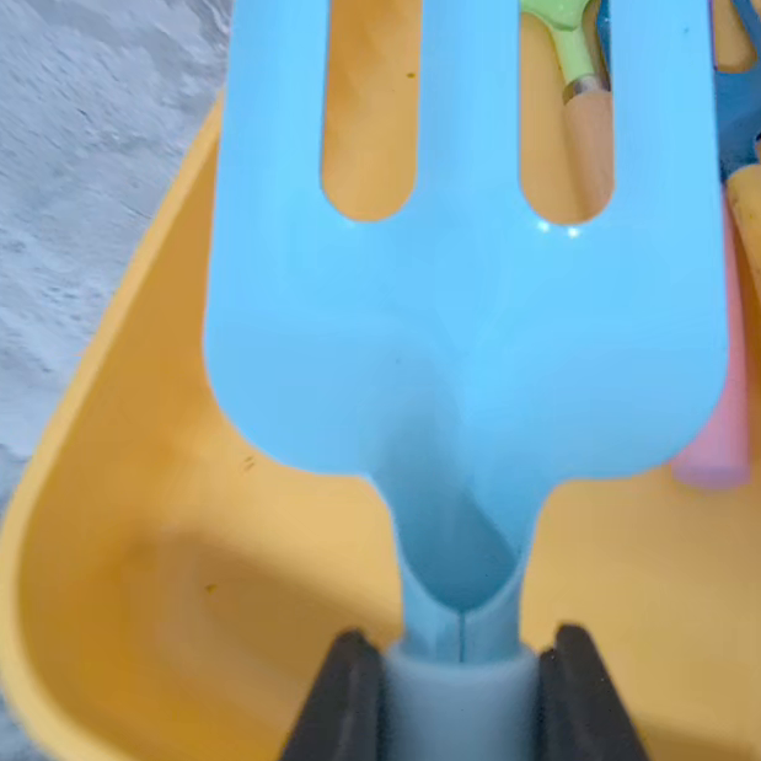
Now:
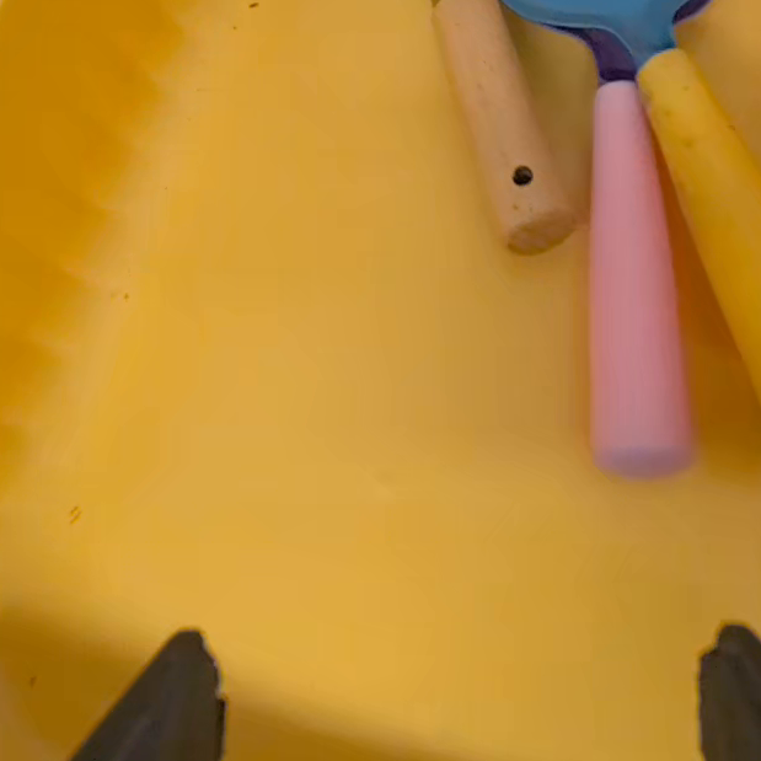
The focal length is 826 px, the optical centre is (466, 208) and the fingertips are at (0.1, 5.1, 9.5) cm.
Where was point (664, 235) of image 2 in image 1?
[738, 305]
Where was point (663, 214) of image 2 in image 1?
[738, 289]
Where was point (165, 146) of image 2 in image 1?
[338, 183]
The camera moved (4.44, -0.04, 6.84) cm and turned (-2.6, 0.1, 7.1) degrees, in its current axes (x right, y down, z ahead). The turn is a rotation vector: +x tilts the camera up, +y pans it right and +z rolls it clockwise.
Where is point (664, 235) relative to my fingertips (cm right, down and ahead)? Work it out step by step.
In image 1: (738, 305)
Lens distortion: small
Corrected for the turn = (738, 305) rotated by (2.6, -0.1, -7.1) degrees = (743, 233)
Disparity in x = 743 − 664 = 79 px
Pixels from centre = 743 − 466 = 277 px
Depth = (focal length × move right − pixels from centre × move ahead) ÷ disparity = (826 × 4.44 − 277 × 6.84) ÷ 79 = (3667.44 − 1894.68) ÷ 79 = 1772.76 ÷ 79 = 22.4 cm
Right of the camera = (x − centre x) × depth ÷ focal length = (664 − 466) × 22.4 ÷ 826 = 5.4 cm
Down from the camera = (y − centre y) × depth ÷ focal length = (235 − 208) × 22.4 ÷ 826 = 0.7 cm
Offset = (right, down, depth) − fingertips = (5.4, 0.7, 22.4) − (0.1, 5.1, 9.5) = (5.3, -4.4, 12.9) cm
Would closing now pinch that exact spot? no
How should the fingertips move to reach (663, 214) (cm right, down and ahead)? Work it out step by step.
In image 1: (738, 289)
Lens distortion: small
Corrected for the turn = (738, 289) rotated by (2.6, -0.1, -7.1) degrees = (741, 217)
Disparity in x = 741 − 663 = 78 px
Pixels from centre = 741 − 466 = 275 px
Depth = (focal length × move right − pixels from centre × move ahead) ÷ disparity = (826 × 4.44 − 275 × 6.84) ÷ 78 = (3667.44 − 1881) ÷ 78 = 1786.44 ÷ 78 = 22.9 cm
Right of the camera = (x − centre x) × depth ÷ focal length = (663 − 466) × 22.9 ÷ 826 = 5.5 cm
Down from the camera = (y − centre y) × depth ÷ focal length = (214 − 208) × 22.9 ÷ 826 = 0.2 cm
Offset = (right, down, depth) − fingertips = (5.5, 0.2, 22.9) − (0.1, 5.1, 9.5) = (5.4, -4.9, 13.4) cm
Would closing now pinch that exact spot? no
